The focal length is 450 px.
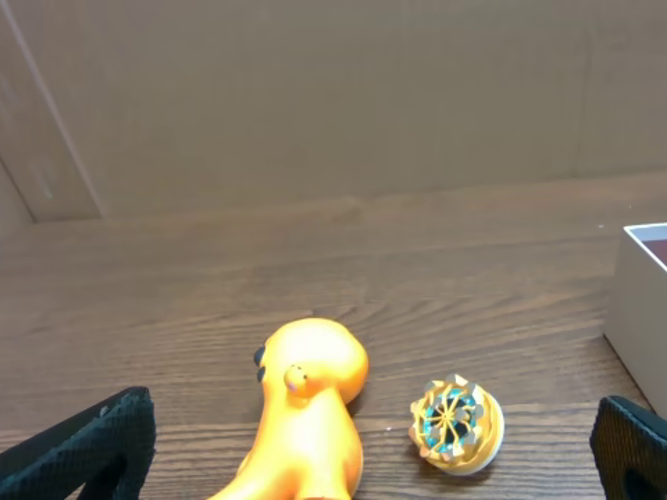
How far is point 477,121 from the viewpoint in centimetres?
54.7

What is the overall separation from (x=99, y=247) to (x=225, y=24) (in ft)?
1.029

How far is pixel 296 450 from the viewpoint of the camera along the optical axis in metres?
0.209

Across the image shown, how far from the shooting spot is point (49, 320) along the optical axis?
461mm

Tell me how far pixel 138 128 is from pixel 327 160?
0.245 m

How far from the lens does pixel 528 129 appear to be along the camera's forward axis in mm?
545

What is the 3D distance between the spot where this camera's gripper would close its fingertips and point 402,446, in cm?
19.9

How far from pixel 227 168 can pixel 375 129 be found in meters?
0.205

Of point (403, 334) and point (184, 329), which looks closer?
point (403, 334)

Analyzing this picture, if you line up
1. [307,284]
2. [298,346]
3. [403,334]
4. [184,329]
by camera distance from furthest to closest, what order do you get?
[307,284]
[184,329]
[403,334]
[298,346]

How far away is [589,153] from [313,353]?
0.477 meters

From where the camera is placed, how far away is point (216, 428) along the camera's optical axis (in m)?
0.309

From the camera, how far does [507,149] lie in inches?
22.04

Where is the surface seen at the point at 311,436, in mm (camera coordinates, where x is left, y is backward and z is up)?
(10, -215, -89)

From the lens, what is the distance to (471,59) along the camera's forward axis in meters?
0.511

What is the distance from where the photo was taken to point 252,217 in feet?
1.989

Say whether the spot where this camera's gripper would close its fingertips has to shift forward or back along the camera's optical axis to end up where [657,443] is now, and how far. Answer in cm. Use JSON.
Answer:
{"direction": "back", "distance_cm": 2.5}

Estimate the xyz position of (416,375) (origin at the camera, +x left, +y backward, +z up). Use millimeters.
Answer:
(-59, -318, -90)

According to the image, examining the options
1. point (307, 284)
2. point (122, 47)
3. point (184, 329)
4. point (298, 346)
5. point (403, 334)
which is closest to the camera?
point (298, 346)

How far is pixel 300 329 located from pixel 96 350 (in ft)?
0.713

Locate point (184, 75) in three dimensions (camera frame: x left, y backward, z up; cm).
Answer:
(17.8, -56.1, 21.0)

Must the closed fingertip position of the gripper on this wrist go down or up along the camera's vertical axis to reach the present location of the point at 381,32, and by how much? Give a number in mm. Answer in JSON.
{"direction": "up", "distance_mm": 281}

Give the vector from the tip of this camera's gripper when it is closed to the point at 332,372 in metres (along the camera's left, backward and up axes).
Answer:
(0.008, -0.175, -0.039)

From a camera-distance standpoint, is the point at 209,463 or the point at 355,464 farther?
the point at 209,463

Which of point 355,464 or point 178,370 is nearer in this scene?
point 355,464

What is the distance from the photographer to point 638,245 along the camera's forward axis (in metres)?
0.259

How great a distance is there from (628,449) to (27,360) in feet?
1.518
